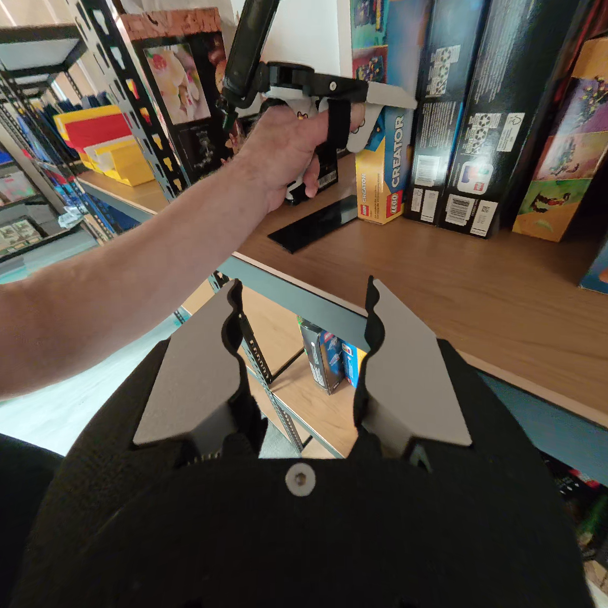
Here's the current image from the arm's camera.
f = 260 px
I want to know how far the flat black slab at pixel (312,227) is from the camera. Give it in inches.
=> 14.8
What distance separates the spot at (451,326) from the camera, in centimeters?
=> 20.5
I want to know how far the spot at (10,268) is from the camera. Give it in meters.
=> 3.804
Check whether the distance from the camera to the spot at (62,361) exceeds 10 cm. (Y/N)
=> Y
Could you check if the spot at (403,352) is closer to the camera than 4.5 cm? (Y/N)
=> N
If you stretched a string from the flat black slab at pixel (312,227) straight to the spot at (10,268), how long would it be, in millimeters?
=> 5588
